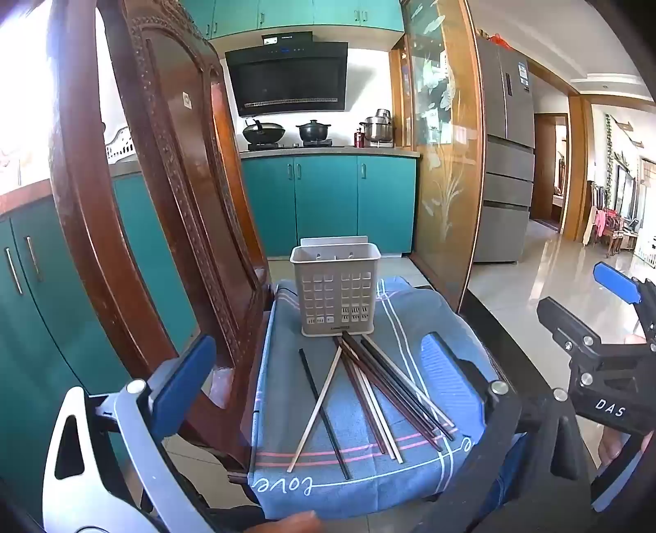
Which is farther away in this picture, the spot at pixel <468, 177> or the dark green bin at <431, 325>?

Not in frame.

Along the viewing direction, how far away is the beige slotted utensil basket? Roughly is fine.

About 413 millimeters.

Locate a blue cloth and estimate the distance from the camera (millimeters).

<410, 311>, 486 millimeters

